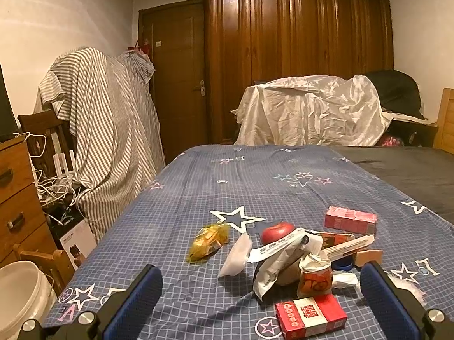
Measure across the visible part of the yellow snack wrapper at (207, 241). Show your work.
True size ≈ 5.1 cm
Edges: (200, 230), (214, 252)
Size in the image = √((214 - 200)² + (252 - 230)²) = 26 px
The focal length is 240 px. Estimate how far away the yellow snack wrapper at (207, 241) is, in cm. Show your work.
Distance = focal length · true size / size in the image = 240 · 5.1 / 26 = 47.1 cm
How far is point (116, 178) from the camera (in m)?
1.228
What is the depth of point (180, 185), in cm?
79.6
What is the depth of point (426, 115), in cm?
165.3
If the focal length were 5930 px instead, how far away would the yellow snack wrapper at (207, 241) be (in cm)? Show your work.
Distance = focal length · true size / size in the image = 5930 · 5.1 / 26 = 1163.2 cm
